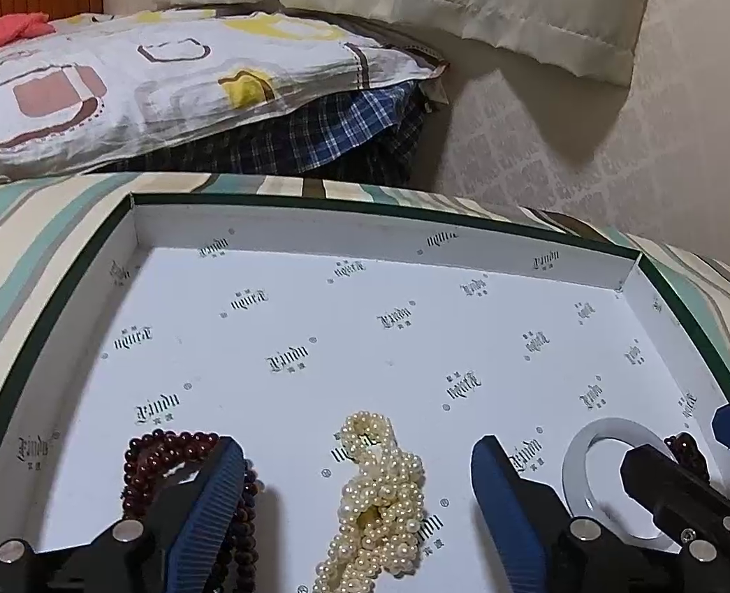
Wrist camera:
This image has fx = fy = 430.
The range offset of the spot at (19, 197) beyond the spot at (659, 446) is 3.9 inches.
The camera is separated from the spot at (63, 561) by 2.3 inches.
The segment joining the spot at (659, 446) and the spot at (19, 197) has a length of 18.1 inches.
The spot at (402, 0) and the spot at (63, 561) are 35.4 inches apart.
